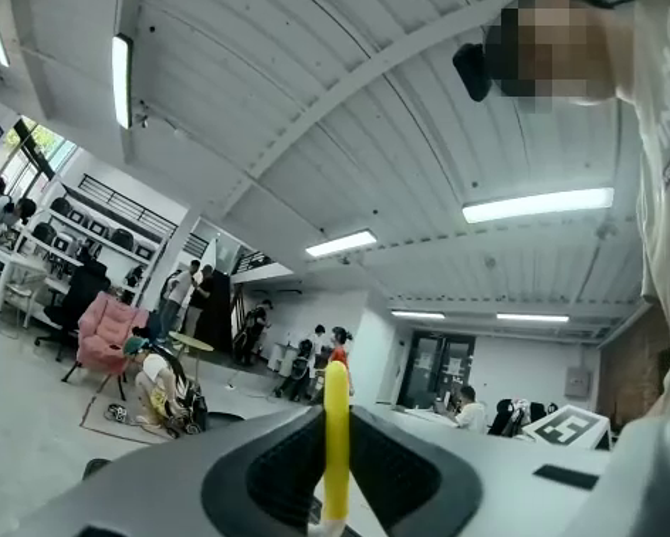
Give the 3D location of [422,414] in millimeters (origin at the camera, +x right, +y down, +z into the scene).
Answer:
(1066, 1722, 2093)

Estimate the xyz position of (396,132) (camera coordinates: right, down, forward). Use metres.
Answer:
(0.502, -1.143, 1.648)

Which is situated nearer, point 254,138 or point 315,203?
point 254,138

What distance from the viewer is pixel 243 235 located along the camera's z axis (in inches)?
151.50

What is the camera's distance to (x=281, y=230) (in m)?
3.694

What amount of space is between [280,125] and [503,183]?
210.5 cm

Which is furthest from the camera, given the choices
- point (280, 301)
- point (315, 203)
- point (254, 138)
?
point (280, 301)

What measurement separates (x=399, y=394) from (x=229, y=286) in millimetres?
6690

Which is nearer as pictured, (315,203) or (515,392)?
(315,203)

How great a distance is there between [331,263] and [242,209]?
1.840 meters

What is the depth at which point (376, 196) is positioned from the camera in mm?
2382

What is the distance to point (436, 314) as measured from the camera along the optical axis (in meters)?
3.935

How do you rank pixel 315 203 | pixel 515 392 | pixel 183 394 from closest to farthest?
1. pixel 183 394
2. pixel 315 203
3. pixel 515 392

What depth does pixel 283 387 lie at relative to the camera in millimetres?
4014

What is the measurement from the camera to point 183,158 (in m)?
2.519

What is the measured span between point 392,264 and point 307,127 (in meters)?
2.559

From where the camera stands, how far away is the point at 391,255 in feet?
10.355

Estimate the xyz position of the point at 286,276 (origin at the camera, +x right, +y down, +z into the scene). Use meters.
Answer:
(-1.262, 0.187, 5.459)

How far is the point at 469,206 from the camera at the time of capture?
158.1cm

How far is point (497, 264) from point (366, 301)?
2.678m

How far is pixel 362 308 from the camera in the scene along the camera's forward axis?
179.64 inches

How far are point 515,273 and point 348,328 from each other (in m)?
3.328

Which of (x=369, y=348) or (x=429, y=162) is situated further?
(x=369, y=348)
